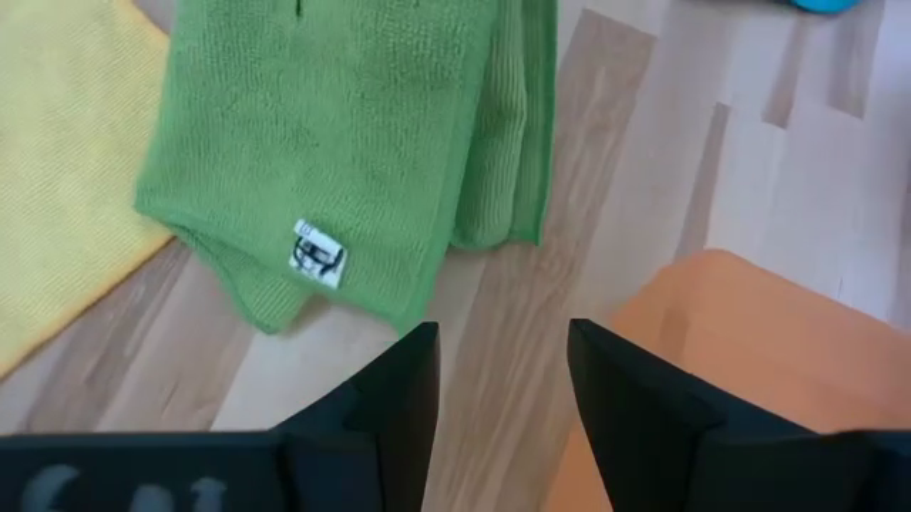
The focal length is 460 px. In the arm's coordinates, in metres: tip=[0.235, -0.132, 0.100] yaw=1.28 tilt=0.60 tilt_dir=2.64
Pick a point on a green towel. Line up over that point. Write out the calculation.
Green towel: pixel (315, 141)
Spot straight below the gripper: (449, 357)
Offset right in the picture ≈ -0.057 m
Offset up in the picture ≈ 0.077 m
Picture right, in the arm's axes = (cos(yaw), sin(yaw)) = (cos(1.28), sin(1.28)) = (0.287, 0.958)
Picture up, in the arm's axes = (-sin(yaw), cos(yaw)) = (-0.958, 0.287)
Move = offset right · picture right + offset up · picture up = -0.057 · (0.287, 0.958) + 0.077 · (-0.958, 0.287) = (-0.090, -0.033) m
Goal = tip + move = (0.235, -0.132) + (-0.090, -0.033) = (0.145, -0.165) m
Length of the move = √((-0.090)² + (-0.033)²) = 0.096 m
Lined up to begin with (within 0.02 m)? 0.096 ≥ 0.02, so no
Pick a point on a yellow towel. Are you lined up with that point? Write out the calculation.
Yellow towel: pixel (83, 49)
Spot straight below the gripper: (449, 357)
Offset right in the picture ≈ -0.185 m
Offset up in the picture ≈ 0.151 m
Picture right, in the arm's axes = (cos(yaw), sin(yaw)) = (cos(1.28), sin(1.28)) = (0.287, 0.958)
Picture up, in the arm's axes = (-sin(yaw), cos(yaw)) = (-0.958, 0.287)
Move = offset right · picture right + offset up · picture up = -0.185 · (0.287, 0.958) + 0.151 · (-0.958, 0.287) = (-0.198, -0.134) m
Goal = tip + move = (0.235, -0.132) + (-0.198, -0.134) = (0.037, -0.266) m
Length of the move = √((-0.198)² + (-0.134)²) = 0.239 m
Lined up (within 0.02 m)? 0.239 ≥ 0.02, so no
